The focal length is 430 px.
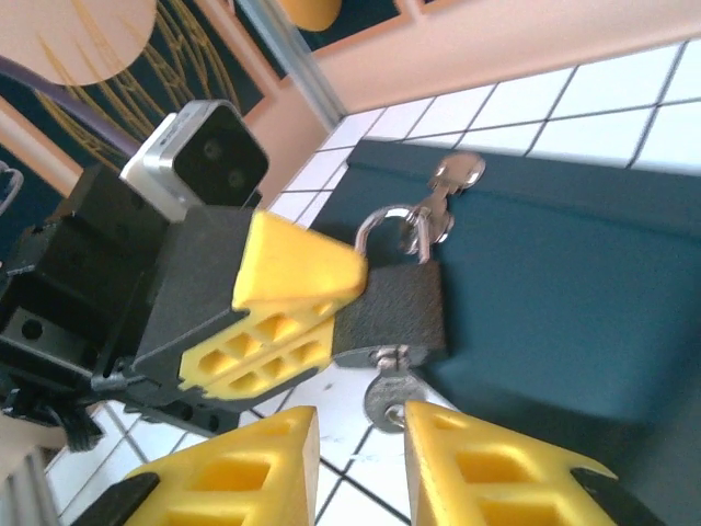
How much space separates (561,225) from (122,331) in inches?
5.44

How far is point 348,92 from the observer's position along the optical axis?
0.797m

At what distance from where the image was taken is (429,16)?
59.2 cm

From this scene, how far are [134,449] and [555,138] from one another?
0.548 m

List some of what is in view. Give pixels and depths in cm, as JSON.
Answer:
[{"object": "small black padlock", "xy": [400, 308], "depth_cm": 11.9}, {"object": "blue tin", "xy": [570, 297], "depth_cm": 10.9}, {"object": "dull-silver key", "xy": [389, 398], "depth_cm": 11.5}]

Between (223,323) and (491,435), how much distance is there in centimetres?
7.4

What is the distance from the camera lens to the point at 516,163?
0.135 metres

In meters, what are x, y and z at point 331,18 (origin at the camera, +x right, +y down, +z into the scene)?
(-0.030, -0.401, 0.691)

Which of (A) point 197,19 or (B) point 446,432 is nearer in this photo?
(B) point 446,432

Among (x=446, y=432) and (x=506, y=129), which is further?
(x=506, y=129)

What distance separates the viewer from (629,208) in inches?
4.30

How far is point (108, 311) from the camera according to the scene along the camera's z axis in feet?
0.458

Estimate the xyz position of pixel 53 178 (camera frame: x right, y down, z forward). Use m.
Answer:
(-0.396, -0.119, 0.571)

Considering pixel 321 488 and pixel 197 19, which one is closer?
pixel 321 488

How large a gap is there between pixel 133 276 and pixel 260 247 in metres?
0.058

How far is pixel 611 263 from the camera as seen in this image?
0.353ft

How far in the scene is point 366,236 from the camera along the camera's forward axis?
0.485 ft

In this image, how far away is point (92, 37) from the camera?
0.586 metres
